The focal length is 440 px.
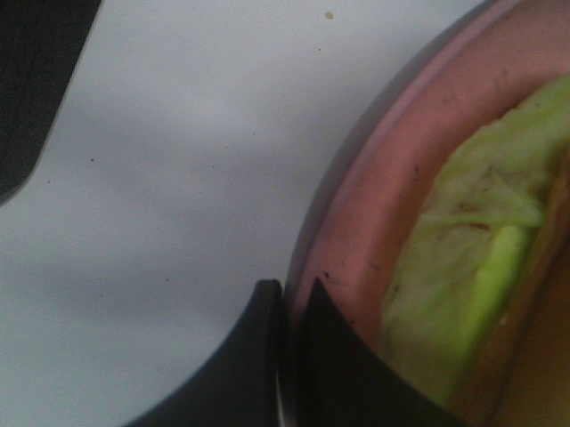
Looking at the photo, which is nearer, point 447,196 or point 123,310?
point 447,196

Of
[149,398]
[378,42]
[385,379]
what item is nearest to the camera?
[385,379]

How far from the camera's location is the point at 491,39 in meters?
0.114

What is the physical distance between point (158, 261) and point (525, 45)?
0.189m

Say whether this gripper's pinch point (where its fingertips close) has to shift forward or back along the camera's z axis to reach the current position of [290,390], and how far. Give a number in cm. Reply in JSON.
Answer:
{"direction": "back", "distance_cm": 2.0}

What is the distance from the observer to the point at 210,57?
202 mm

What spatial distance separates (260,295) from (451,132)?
6.6 cm

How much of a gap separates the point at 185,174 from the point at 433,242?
5.27 inches

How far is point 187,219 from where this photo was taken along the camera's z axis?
9.03 inches

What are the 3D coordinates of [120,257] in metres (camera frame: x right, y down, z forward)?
(-0.084, 0.031, 0.228)

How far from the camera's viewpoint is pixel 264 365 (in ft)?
0.252

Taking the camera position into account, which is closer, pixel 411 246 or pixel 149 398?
pixel 411 246

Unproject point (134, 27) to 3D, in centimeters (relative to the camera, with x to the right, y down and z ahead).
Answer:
(-6.4, -7.2, 19.0)

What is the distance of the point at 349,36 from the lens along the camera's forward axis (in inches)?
8.49

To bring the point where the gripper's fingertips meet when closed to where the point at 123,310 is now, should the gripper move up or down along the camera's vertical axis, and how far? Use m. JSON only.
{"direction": "down", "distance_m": 0.030}

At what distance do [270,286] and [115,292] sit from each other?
0.502 ft

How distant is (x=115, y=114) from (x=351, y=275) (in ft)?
0.447

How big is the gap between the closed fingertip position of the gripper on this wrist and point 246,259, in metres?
0.129

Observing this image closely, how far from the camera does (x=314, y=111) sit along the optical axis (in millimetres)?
225

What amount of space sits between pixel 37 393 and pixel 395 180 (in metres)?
0.236

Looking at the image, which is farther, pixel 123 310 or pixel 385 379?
pixel 123 310

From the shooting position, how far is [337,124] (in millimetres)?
231

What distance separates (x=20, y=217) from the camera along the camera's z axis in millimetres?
208

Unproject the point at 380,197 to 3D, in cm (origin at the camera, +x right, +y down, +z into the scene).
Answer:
(2.6, 0.0, 11.9)

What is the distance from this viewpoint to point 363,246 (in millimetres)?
121

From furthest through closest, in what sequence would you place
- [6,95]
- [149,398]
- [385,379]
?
[6,95], [149,398], [385,379]

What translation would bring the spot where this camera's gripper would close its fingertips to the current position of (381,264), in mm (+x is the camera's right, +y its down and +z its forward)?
(27, -12, 4)
